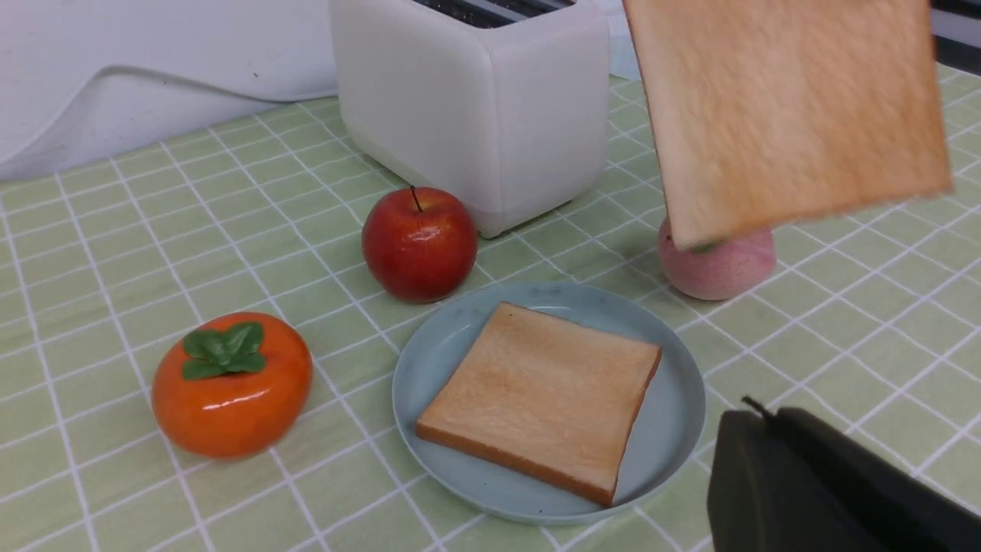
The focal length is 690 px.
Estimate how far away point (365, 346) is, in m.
0.464
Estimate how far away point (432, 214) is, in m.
0.454
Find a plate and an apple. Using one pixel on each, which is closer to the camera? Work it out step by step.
Plate: pixel (502, 491), depth ≈ 37.1 cm
Apple: pixel (420, 231), depth ≈ 44.8 cm
Comparison: 37.1 < 44.8
Closer: plate
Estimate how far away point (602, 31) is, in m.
0.477
